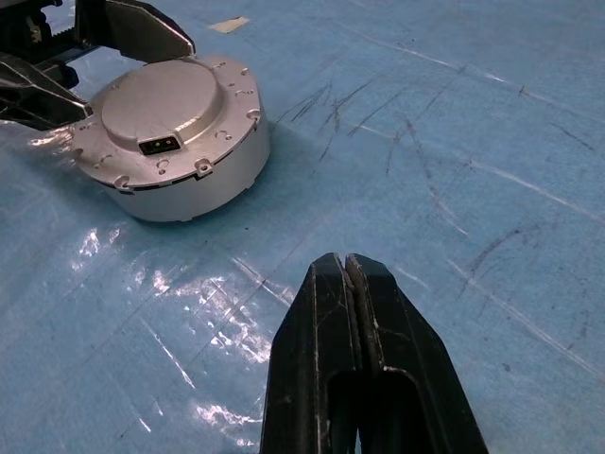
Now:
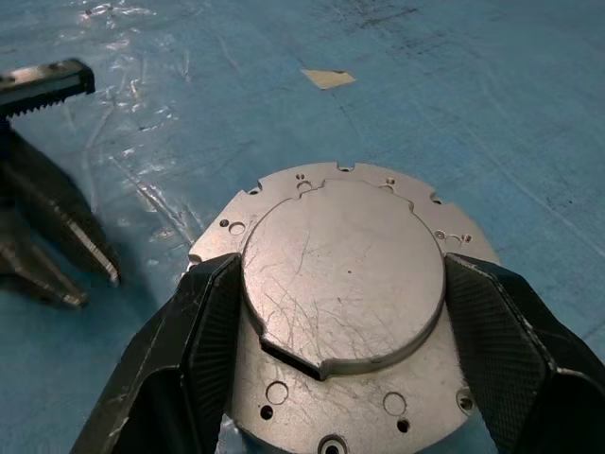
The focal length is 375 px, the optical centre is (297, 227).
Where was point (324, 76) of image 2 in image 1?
[226, 24]
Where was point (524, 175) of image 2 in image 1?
[381, 36]
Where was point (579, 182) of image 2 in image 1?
[418, 28]
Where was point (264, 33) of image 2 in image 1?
[171, 12]
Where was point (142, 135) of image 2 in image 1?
hidden
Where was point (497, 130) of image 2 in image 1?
[358, 17]
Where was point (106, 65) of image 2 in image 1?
hidden
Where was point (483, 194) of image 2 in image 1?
[356, 56]
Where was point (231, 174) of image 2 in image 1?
hidden
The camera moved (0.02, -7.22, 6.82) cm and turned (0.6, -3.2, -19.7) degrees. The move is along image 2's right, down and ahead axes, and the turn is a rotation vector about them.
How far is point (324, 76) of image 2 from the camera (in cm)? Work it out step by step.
Match in image 1: (226, 24)
Lens distortion: small
With the camera's turn undone = (226, 24) rotated by (-0.6, 3.2, 19.7) degrees = (318, 21)
Disparity in y = 21 - 76 = -55 px
Pixels from centre = 21 - 227 = -206 px
Depth = (focal length * move down - pixels from centre * move ahead) / disparity = (375 * (-7.22) - (-206) * 6.82) / (-55) = (-2707.5 - (-1404.92)) / (-55) = -1302.58 / (-55) = 23.7 cm
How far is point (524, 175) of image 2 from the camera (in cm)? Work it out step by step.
Match in image 1: (381, 36)
Lens distortion: small
With the camera's turn undone = (381, 36) rotated by (-0.6, 3.2, 19.7) degrees = (463, 81)
Disparity in y = 81 - 175 = -94 px
Pixels from centre = 81 - 227 = -146 px
Depth = (focal length * move down - pixels from centre * move ahead) / disparity = (375 * (-7.22) - (-146) * 6.82) / (-94) = (-2707.5 - (-995.72)) / (-94) = -1711.78 / (-94) = 18.2 cm
